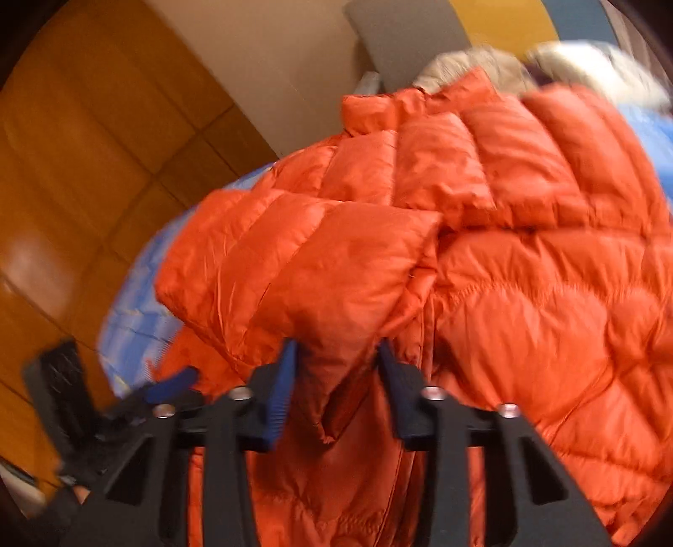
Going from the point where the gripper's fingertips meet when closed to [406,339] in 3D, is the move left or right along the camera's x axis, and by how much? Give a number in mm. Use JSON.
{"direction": "right", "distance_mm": 35}

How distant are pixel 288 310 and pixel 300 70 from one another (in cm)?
147.0

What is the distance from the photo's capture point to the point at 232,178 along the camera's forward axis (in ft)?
4.269

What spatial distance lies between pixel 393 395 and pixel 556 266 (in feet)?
0.356

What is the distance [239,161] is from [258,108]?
0.381 meters

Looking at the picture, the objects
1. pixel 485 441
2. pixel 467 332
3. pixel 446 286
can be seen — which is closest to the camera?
pixel 485 441

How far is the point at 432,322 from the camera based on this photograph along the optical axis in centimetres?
12.9

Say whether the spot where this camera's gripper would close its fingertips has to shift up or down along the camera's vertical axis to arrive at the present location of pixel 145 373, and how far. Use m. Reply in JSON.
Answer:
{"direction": "down", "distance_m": 0.113}

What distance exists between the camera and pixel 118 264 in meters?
0.771

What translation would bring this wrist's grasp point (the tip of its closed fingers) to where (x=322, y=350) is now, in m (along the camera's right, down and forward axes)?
(-0.007, -0.007, -0.021)

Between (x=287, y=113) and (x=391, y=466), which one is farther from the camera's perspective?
(x=287, y=113)

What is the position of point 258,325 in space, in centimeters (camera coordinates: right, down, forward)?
(-4.3, 2.4, 13.9)

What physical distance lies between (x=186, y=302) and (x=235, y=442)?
0.528 ft

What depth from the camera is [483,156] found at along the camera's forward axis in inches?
6.13

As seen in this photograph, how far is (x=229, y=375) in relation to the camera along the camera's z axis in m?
0.182

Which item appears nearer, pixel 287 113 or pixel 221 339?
pixel 221 339

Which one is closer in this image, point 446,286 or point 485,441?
point 485,441

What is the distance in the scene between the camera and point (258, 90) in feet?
3.909

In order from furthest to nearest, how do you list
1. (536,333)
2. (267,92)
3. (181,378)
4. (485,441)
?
(267,92), (181,378), (536,333), (485,441)

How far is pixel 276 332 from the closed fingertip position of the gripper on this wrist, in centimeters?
3.4

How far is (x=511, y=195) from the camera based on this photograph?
129 mm

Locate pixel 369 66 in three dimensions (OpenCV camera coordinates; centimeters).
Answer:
(16.1, -105.0, 94.4)

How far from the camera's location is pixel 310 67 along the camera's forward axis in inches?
39.99

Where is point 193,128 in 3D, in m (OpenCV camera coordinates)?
(-0.751, -0.807, 1.042)

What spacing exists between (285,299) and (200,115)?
149.8 centimetres

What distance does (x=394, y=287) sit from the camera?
4.50 inches

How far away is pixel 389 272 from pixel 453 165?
108 mm
